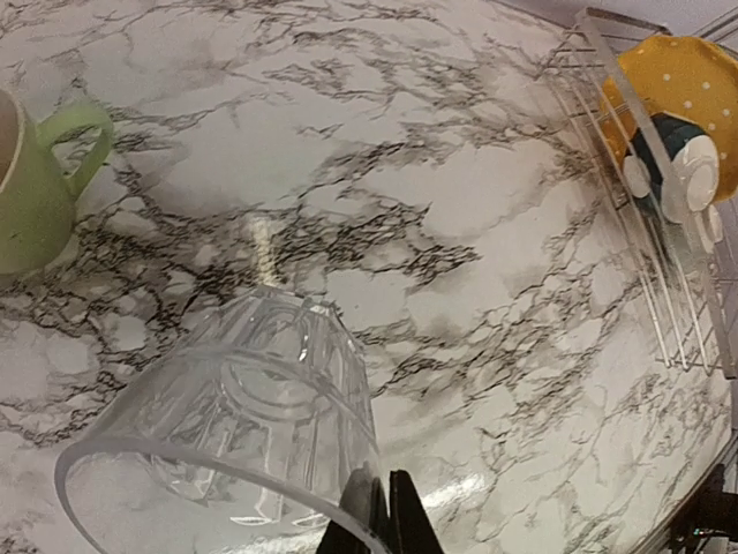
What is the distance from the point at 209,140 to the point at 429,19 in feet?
0.851

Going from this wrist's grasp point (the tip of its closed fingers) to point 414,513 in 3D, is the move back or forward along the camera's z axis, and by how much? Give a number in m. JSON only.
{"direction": "back", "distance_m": 0.022}

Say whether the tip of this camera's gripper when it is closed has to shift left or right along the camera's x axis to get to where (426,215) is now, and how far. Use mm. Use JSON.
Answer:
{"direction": "right", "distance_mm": 36}

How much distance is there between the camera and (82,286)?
19.3 centimetres

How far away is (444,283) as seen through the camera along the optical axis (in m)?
0.283

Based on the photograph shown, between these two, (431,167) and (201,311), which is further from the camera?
(431,167)

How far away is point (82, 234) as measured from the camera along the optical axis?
196 millimetres

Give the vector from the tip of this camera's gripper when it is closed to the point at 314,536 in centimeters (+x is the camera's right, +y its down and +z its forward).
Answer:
(-4.2, 11.1, 12.3)

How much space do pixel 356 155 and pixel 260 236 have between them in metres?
0.094

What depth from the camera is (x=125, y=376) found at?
0.641 feet

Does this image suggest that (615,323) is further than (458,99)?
Yes

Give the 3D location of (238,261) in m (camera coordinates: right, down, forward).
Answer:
(-0.086, -0.014, 0.232)

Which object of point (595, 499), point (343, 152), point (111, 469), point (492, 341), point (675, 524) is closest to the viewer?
point (111, 469)

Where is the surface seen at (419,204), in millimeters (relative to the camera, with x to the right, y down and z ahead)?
(32, -60, 286)

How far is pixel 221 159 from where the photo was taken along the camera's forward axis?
237 mm

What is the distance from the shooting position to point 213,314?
22.0 cm

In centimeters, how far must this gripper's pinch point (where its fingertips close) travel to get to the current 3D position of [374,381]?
15.9

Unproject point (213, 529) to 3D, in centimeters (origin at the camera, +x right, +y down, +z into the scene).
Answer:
(-10.2, 15.4, 19.7)

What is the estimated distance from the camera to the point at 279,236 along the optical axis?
0.803 ft

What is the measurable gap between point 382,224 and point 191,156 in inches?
5.53

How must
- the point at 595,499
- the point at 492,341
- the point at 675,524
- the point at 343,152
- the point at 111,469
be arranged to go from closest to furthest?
1. the point at 111,469
2. the point at 343,152
3. the point at 492,341
4. the point at 595,499
5. the point at 675,524

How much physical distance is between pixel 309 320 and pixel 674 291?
0.478m

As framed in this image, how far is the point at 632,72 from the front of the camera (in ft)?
1.074

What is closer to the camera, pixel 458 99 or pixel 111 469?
pixel 111 469

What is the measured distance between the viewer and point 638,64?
31.8 centimetres

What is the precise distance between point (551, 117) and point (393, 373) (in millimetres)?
323

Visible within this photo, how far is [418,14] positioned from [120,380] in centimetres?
40.6
